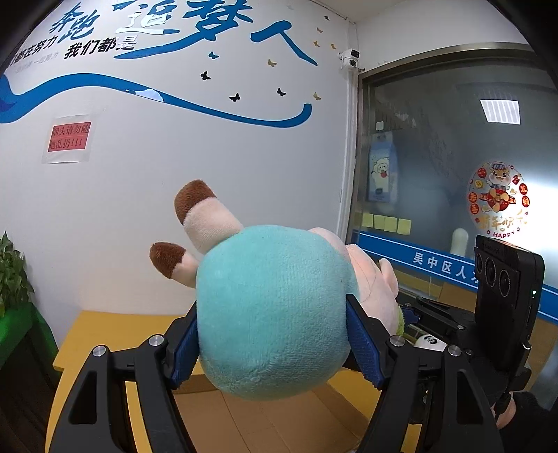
Input: The yellow table at <105, 335> — depth? I need it in cm. Answer in JSON.
Output: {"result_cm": 56.2}
Input: Depth difference? the spot at <396, 186> vs. the spot at <156, 93>. I need it in cm. Answer in JSON.
Output: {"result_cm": 35.1}
Input: At what distance from the camera does the spot at <205, 393> appear? I need it in cm. Answer in JSON.
Output: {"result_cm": 45.6}
Input: Which is nearer in depth, the spot at <332, 343> or the spot at <115, 302>? Answer in JSON.
Output: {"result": "spot at <332, 343>"}
Input: What's the as-the-crow-flies distance from the yellow table at <105, 335> to the spot at <332, 343>? I need it in cm. Answer in JSON.
Output: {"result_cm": 88.3}
Input: nearer the camera? the spot at <311, 380> or the spot at <392, 393>
Answer in JSON.
Output: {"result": "spot at <392, 393>"}
Input: If you stretched a string from the spot at <396, 186> straight to the spot at <311, 380>, how long would it be? I need it in cm. Answer in JSON.
Output: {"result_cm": 113.6}
